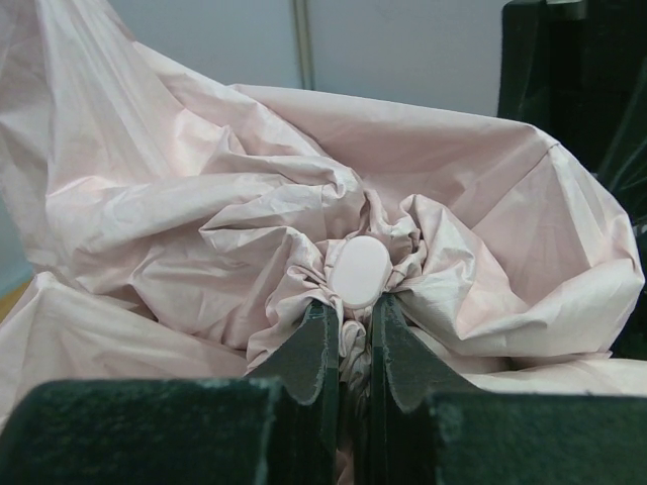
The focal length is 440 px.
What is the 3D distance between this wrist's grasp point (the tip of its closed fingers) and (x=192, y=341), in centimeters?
6.4

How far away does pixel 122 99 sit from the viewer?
0.639ft

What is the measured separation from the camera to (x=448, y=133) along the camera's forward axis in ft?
0.578

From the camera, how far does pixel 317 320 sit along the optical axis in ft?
0.363

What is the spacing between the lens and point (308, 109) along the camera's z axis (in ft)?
0.631

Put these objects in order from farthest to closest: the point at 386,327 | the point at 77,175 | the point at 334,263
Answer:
the point at 77,175 → the point at 334,263 → the point at 386,327

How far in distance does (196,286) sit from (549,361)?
0.423 ft

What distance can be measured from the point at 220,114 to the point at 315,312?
11.8 cm

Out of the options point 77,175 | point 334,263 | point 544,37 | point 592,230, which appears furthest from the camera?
point 544,37

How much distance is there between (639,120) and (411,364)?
18.0cm

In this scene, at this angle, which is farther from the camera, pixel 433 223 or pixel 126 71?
pixel 126 71

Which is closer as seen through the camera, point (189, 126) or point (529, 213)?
point (529, 213)

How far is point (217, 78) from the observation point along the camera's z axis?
838mm

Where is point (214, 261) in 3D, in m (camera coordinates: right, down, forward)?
(-0.039, 0.007, 0.163)

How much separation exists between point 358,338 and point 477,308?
57mm

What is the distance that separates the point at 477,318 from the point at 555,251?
0.049m

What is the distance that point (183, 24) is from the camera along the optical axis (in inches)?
29.14

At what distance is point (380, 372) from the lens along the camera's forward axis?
0.274 feet

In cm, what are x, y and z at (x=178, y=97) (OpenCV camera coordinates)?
(-6.6, -6.7, 20.7)

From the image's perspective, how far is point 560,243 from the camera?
15.7cm

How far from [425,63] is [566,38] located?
658 millimetres

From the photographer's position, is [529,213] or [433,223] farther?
[529,213]

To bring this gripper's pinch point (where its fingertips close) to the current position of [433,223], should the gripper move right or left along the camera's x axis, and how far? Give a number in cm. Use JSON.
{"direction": "right", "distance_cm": 2.6}

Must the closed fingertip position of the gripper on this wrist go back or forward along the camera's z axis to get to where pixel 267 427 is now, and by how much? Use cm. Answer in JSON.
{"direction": "back", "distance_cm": 11.7}

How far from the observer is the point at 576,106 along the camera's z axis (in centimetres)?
22.3

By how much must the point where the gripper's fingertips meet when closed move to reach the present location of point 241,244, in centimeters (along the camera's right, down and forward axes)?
(-4.0, -1.8, 0.4)

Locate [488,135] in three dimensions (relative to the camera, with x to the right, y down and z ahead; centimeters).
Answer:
(6.7, -4.3, 17.1)
